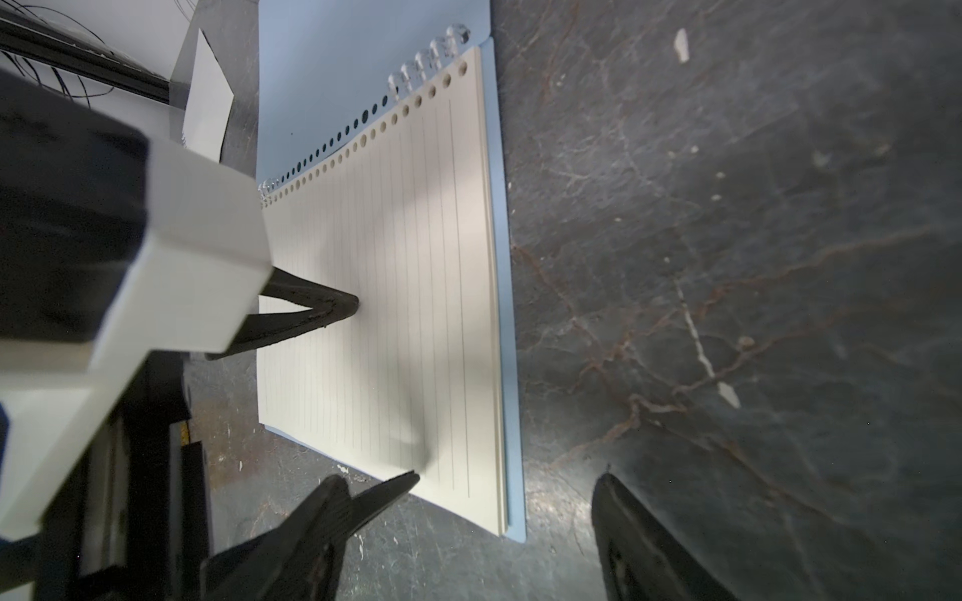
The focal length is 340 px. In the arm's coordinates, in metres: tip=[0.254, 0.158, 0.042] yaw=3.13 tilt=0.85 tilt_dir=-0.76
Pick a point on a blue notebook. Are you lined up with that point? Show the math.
Blue notebook: at (335, 48)
Spot straight below the gripper: (535, 454)
Offset right in the image ≈ -0.137 m
Offset up in the image ≈ 0.210 m
Image right, in the arm's axes = (cos(yaw), sin(yaw)) = (cos(3.13), sin(3.13)) = (-1.000, 0.012)
Image up, in the arm's axes = (-sin(yaw), cos(yaw)) = (-0.012, -1.000)
Move = offset right × image right + offset up × image up = -0.137 × (-1.000, 0.012) + 0.210 × (-0.012, -1.000) = (0.134, -0.212) m
Goal = tip + move = (0.254, 0.158) + (0.134, -0.212) = (0.388, -0.054) m
Distance to move = √(0.134² + (-0.212)²) = 0.251 m
Lined up (within 0.02 m)? 0.251 ≥ 0.02, so no
